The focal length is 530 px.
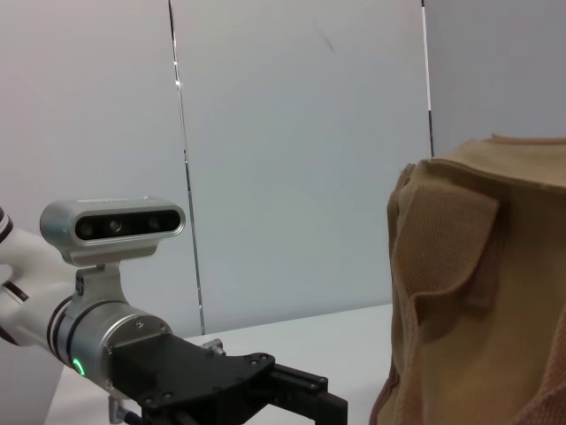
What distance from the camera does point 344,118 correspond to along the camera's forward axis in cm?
88.2

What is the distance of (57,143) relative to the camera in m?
0.774

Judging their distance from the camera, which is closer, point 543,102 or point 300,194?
point 543,102

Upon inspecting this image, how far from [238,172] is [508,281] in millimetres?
565

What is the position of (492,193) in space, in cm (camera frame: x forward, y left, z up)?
(33.7, -12.7, 1.3)

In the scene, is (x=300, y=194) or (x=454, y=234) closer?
(x=454, y=234)

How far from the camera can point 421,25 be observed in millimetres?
892

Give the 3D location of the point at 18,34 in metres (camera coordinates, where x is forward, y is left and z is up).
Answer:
(0.746, 0.374, 0.248)

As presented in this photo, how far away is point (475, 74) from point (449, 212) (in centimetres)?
50.8

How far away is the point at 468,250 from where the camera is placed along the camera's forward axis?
1.135 ft

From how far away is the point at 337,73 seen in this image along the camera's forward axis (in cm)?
87.0

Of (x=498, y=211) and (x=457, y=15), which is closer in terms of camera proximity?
(x=498, y=211)

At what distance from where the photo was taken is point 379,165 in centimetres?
90.7

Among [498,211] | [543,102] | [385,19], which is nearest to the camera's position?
[498,211]

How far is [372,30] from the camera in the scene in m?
0.874

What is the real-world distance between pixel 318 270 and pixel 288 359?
0.207m

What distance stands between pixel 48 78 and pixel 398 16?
54.7 cm

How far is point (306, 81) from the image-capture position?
0.859 metres

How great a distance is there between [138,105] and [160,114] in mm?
33

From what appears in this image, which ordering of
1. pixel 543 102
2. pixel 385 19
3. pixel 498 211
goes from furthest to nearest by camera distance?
1. pixel 385 19
2. pixel 543 102
3. pixel 498 211

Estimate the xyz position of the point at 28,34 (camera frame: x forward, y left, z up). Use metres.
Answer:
(0.750, 0.361, 0.248)

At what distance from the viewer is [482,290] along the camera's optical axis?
349mm

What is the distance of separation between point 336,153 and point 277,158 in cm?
10.1
